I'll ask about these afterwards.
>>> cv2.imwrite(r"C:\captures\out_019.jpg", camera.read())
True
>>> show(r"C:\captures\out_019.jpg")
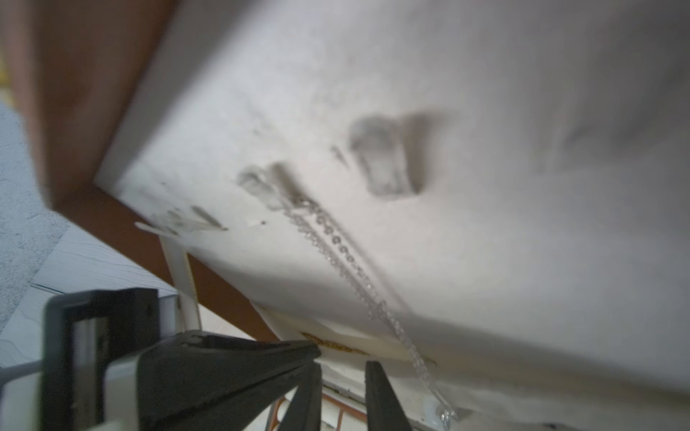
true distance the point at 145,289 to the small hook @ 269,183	10.4 centimetres
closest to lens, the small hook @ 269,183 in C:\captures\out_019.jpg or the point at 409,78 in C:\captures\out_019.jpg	the point at 409,78 in C:\captures\out_019.jpg
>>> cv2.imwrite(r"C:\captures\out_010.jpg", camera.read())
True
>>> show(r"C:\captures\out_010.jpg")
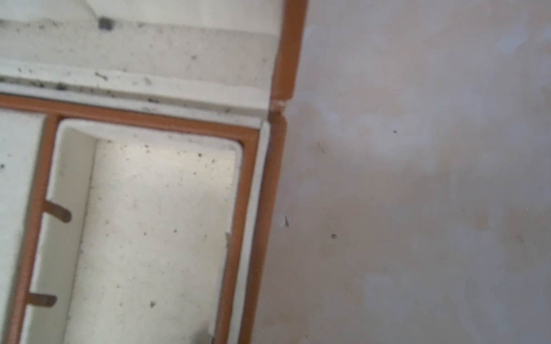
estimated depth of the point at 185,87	7.7 centimetres
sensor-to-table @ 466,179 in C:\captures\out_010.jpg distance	14.2 centimetres
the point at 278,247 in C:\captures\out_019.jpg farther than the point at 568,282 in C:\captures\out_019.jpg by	3.6 centimetres
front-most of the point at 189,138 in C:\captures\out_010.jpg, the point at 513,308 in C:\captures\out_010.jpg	the point at 189,138 in C:\captures\out_010.jpg
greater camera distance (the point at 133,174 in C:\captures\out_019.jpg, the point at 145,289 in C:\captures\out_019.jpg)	the point at 145,289 in C:\captures\out_019.jpg
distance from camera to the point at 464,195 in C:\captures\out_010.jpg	14.2 centimetres
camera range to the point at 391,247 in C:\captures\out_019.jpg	5.9 centimetres
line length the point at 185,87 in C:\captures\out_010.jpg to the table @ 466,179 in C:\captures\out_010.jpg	12.1 centimetres
